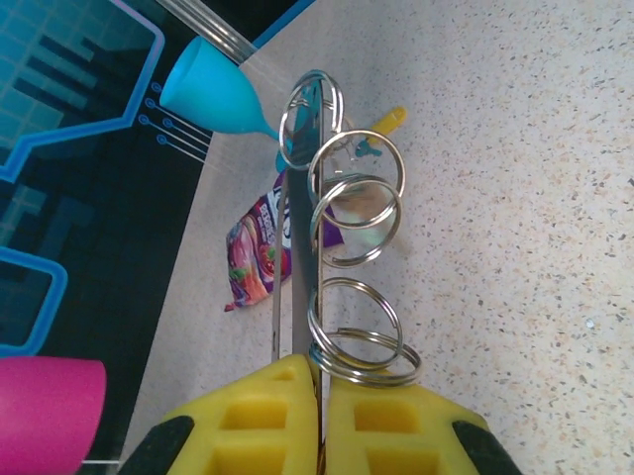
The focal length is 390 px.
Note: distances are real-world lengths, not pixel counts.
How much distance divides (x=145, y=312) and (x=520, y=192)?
1.811 feet

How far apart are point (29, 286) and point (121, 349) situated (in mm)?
150

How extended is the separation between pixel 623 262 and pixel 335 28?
0.489 meters

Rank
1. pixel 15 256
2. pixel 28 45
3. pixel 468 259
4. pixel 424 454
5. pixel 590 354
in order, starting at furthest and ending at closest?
pixel 28 45 → pixel 15 256 → pixel 468 259 → pixel 590 354 → pixel 424 454

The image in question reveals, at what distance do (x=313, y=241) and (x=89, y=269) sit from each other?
58.1 cm

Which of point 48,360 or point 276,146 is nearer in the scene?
point 48,360

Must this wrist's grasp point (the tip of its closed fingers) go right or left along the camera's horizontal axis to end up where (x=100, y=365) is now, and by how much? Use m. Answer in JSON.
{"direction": "left", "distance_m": 0.174}

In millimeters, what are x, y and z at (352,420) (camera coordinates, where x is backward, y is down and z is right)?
(-63, 30, 6)

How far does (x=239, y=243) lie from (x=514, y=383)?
31.3cm

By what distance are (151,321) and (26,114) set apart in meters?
0.348

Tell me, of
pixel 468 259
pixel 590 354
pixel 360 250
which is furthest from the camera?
pixel 360 250

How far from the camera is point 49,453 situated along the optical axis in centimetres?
25.9

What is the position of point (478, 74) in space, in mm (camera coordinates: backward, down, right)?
(-331, -141, 140)

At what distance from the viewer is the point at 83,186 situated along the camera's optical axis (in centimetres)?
57.7

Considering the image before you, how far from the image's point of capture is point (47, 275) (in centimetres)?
52.2

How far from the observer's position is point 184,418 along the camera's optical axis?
0.064 meters

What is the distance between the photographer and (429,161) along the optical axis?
1.097ft

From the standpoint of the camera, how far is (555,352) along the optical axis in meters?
0.215

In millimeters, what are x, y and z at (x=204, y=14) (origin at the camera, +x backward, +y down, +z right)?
(-750, -437, -221)

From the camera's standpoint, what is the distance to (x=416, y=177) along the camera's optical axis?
0.338m

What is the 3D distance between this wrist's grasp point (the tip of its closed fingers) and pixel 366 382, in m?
0.022

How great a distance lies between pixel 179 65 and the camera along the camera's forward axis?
1.419ft

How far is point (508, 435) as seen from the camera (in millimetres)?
216

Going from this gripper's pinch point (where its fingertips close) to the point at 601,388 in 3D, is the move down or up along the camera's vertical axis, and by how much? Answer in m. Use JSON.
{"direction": "down", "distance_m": 0.043}

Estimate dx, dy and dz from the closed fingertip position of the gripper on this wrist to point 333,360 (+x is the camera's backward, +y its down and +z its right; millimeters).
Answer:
(15, -9, 2)

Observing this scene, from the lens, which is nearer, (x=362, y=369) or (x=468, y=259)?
(x=362, y=369)

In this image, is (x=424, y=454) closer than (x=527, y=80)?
Yes
